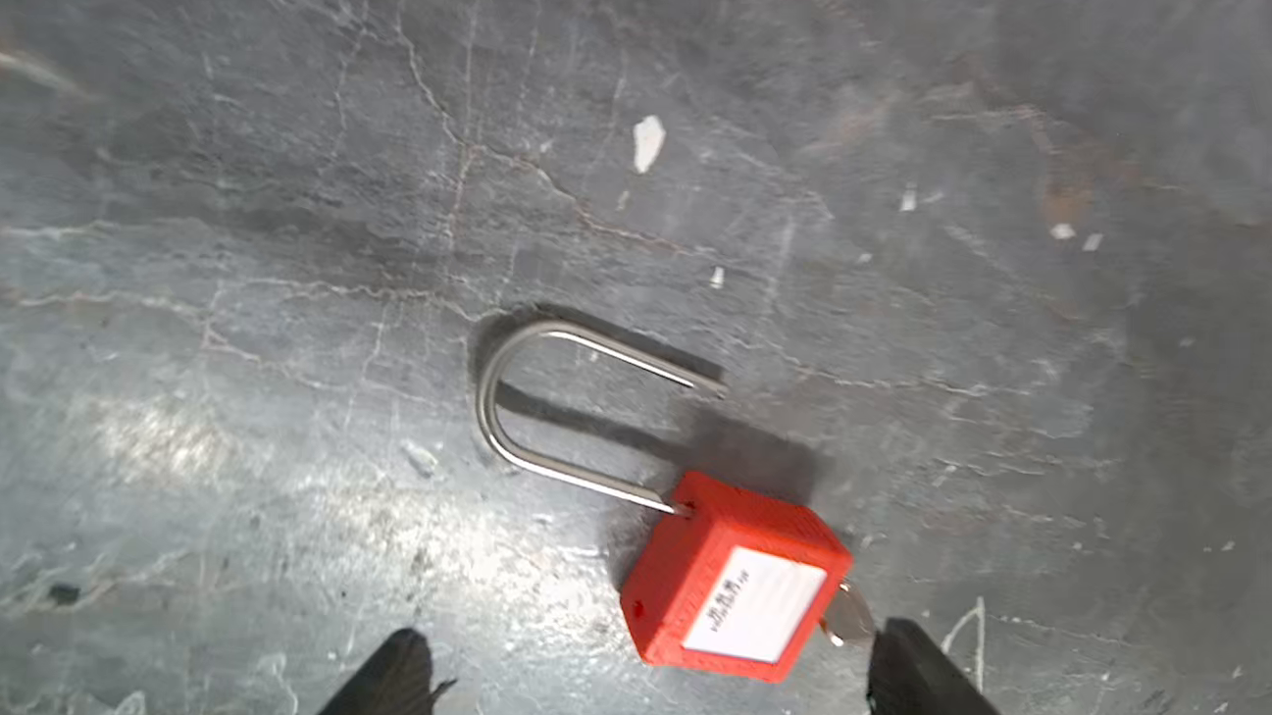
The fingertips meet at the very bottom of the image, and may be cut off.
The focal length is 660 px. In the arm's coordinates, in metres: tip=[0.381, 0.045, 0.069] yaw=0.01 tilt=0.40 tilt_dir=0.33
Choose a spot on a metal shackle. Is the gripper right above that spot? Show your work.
Metal shackle: pixel (487, 399)
Spot straight below the gripper: (544, 445)
Gap right in the image ~ -0.012 m
Gap up in the image ~ 0.013 m
Image right, in the arm's axes = (cos(yaw), sin(yaw)) = (cos(0.01), sin(0.01)) = (1.000, 0.010)
Image up, in the arm's axes = (-sin(yaw), cos(yaw)) = (-0.010, 1.000)
Move = gap right * image right + gap up * image up = -0.012 * (1.000, 0.010) + 0.013 * (-0.010, 1.000) = (-0.012, 0.013) m
New position = tip + move = (0.381, 0.045) + (-0.012, 0.013) = (0.369, 0.058) m
Distance to move = sqrt((-0.012)**2 + 0.013**2) = 0.018 m
Lined up (within 0.02 m)? 0.018 < 0.02, so yes
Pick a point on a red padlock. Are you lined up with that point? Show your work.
Red padlock: pixel (715, 578)
Spot straight below the gripper: (544, 445)
Gap right in the image ~ 0.034 m
Gap up in the image ~ -0.030 m
Image right, in the arm's axes = (cos(yaw), sin(yaw)) = (cos(0.01), sin(0.01)) = (1.000, 0.010)
Image up, in the arm's axes = (-sin(yaw), cos(yaw)) = (-0.010, 1.000)
Move = gap right * image right + gap up * image up = 0.034 * (1.000, 0.010) + (-0.030) * (-0.010, 1.000) = (0.034, -0.030) m
New position = tip + move = (0.381, 0.045) + (0.034, -0.030) = (0.415, 0.015) m
Distance to move = sqrt(0.034**2 + (-0.030)**2) = 0.045 m
Lined up (within 0.02 m)? 0.045 >= 0.02, so no
